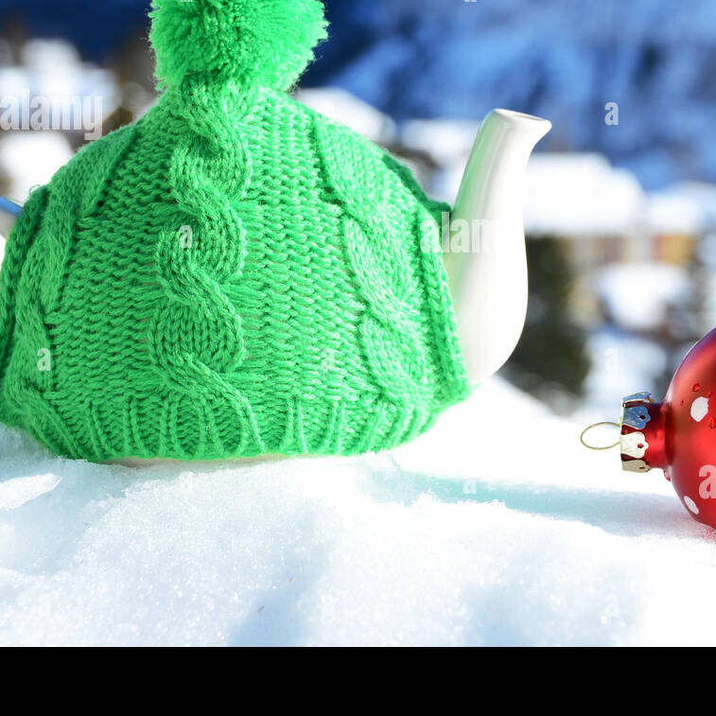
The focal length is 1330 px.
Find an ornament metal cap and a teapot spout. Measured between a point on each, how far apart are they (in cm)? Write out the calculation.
Ornament metal cap: at (641, 432), depth ~ 43.3 cm
Teapot spout: at (492, 242), depth ~ 45.8 cm
Gap in the image plane ~ 7.9 cm
Depth gap = 45.8 - 43.3 = 2.5 cm
Straight-line distance = sqrt(gap in the image plane**2 + depth gap**2) = sqrt(7.9**2 + 2.5**2) = 8.3 cm
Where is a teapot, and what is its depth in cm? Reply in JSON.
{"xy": [236, 255], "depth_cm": 41.4}
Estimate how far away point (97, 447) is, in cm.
43.8
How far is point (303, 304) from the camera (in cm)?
42.0
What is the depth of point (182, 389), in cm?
41.5
